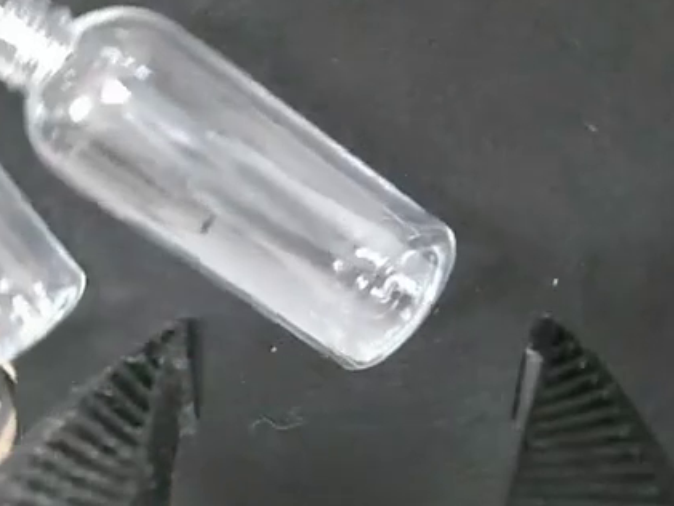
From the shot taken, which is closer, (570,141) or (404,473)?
(570,141)

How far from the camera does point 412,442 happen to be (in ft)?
0.747

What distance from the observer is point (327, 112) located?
17.9 centimetres

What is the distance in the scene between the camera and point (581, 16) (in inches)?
6.55

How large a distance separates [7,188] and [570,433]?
15.4 cm

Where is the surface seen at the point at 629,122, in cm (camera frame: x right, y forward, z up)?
(6.8, 17.7, 3.1)

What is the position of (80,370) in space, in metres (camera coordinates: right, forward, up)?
(-0.080, 0.221, -0.037)

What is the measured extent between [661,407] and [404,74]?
12.3 cm

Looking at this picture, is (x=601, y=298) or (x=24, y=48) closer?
(x=24, y=48)

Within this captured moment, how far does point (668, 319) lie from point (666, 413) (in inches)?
1.28

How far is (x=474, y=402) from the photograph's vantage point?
0.219m

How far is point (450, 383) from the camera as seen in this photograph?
21.6 centimetres

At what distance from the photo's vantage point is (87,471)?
0.303 feet

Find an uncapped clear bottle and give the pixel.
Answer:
(220, 189)

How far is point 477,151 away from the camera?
7.17 inches

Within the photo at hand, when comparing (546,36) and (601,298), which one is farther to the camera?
(601,298)

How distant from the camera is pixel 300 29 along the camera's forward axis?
0.169 m

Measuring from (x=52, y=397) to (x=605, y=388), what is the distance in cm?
17.7
